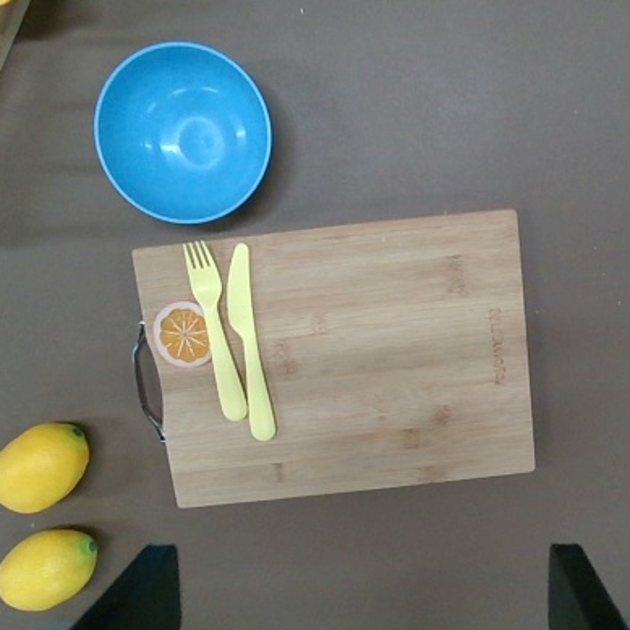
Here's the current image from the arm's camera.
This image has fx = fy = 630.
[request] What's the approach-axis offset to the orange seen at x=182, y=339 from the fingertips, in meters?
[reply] Around 0.377 m
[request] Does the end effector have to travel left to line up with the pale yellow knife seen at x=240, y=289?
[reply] Yes
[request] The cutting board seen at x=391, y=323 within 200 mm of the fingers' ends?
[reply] No
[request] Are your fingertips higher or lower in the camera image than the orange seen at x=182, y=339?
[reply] Lower
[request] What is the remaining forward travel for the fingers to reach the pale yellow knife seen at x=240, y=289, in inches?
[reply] Around 14.8 in
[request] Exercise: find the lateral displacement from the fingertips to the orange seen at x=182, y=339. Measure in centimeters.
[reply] Left: 18.2 cm
